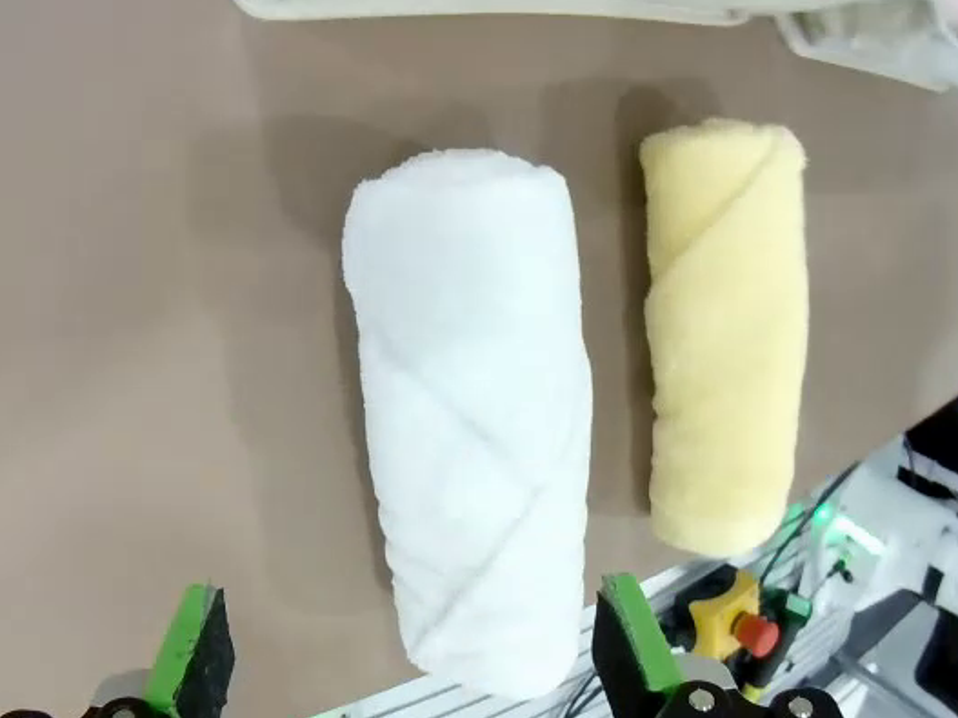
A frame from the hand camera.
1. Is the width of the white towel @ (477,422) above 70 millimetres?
Yes
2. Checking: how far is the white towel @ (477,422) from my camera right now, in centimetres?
That's 21.6 centimetres.
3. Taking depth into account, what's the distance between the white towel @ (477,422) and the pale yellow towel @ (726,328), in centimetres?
Estimated: 13.9 centimetres.
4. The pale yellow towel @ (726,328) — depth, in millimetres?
The depth is 271 millimetres.
